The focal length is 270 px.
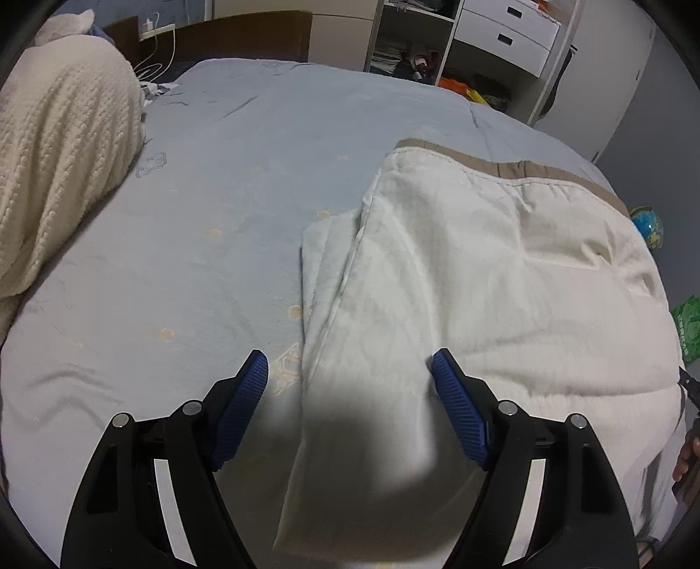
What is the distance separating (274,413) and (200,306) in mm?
110

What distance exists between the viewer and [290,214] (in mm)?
279

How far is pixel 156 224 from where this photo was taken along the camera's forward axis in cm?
25.4

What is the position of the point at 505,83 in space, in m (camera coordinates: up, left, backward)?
(1.338, -1.029, -1.175)

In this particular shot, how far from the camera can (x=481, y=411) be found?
0.070m

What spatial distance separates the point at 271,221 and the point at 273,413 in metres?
0.189

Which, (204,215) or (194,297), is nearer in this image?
(194,297)

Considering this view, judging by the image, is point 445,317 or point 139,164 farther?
point 139,164

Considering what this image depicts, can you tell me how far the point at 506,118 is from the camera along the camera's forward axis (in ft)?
1.956

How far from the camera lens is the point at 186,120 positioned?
1.315 ft

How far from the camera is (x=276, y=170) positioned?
1.052 feet

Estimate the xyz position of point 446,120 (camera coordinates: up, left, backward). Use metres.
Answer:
(0.368, -0.214, -0.490)

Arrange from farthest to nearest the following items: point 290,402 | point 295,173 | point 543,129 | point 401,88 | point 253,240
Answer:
point 543,129
point 401,88
point 295,173
point 253,240
point 290,402

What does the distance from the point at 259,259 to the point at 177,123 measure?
435 mm

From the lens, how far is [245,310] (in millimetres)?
210

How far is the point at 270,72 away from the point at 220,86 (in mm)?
148

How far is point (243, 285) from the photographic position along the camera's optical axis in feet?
0.731

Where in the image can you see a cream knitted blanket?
[57,145]
